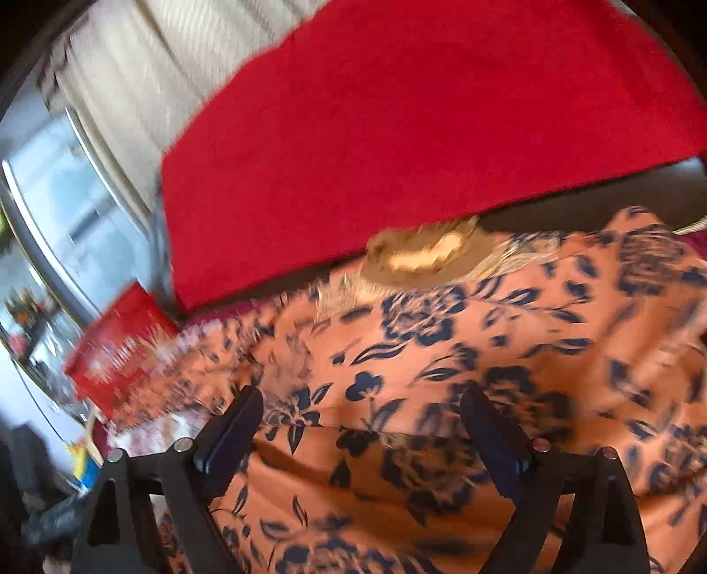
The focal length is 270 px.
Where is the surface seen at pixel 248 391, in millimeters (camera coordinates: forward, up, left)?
(103, -34, 44)

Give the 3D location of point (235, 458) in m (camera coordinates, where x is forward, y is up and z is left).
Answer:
(0.079, -0.054, 0.043)

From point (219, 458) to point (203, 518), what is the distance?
0.030 metres

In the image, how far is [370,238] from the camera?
0.949 feet

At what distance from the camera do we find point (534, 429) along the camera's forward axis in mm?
109

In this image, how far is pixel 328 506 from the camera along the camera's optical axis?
123 mm

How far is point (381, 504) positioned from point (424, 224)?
0.242 meters

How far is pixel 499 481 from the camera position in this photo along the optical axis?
0.220 ft

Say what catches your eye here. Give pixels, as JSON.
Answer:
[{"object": "red cloth", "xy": [398, 133]}]

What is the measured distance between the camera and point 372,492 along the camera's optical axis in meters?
0.128

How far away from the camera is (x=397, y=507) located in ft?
0.370

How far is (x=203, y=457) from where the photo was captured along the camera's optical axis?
0.064 m

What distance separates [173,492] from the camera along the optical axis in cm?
4.7
